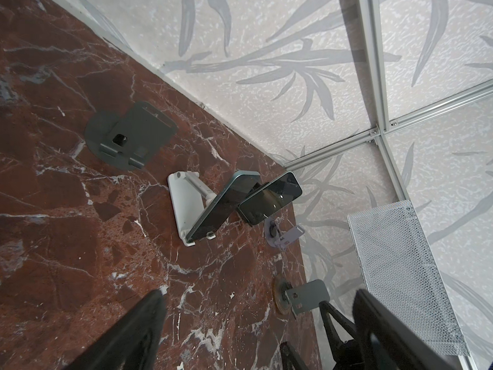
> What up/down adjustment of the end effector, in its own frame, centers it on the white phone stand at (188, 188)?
The up/down move of the end effector in its own frame that lines it up with the white phone stand at (188, 188) is 3.9 in down.
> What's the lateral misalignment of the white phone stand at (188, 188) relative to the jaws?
The side-to-side move that centers the gripper on the white phone stand is 5.0 in to the left.
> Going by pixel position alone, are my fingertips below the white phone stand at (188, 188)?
Yes.
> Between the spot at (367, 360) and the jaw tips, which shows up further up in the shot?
The jaw tips are further up in the shot.
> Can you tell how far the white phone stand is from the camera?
The distance between the lens and the white phone stand is 15.3 in.
